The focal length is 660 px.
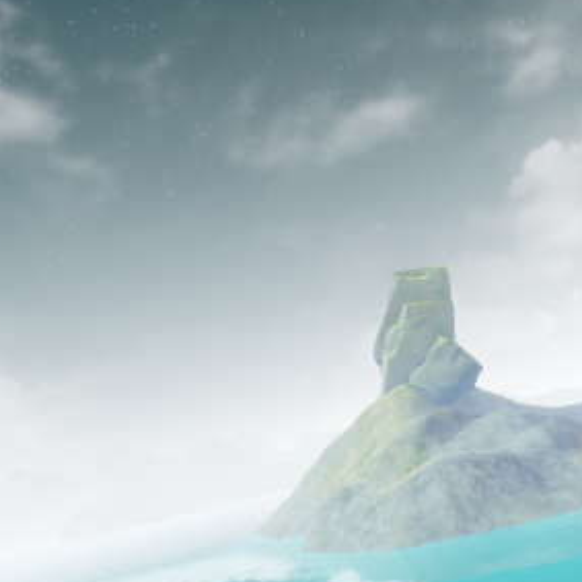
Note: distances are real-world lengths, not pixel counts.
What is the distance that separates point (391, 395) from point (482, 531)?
31.7 m

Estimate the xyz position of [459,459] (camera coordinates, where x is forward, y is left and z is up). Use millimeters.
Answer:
(42129, -11195, -11436)

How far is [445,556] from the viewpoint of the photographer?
35850 millimetres

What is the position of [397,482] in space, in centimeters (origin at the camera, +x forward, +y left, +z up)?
(4451, -756, -1372)

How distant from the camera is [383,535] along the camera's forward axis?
39454mm

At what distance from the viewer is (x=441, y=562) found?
116 feet

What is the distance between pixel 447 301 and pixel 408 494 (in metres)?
36.6

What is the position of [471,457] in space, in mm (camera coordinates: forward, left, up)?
(42451, -12097, -11382)

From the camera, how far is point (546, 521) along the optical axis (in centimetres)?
3611

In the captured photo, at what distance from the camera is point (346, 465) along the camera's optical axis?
65283 mm

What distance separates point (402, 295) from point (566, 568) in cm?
4759

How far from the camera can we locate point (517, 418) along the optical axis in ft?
160

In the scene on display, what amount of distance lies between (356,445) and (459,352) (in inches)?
569

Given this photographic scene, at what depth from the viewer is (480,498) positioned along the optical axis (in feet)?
127

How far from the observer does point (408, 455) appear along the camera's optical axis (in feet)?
158

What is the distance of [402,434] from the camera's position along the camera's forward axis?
5063cm
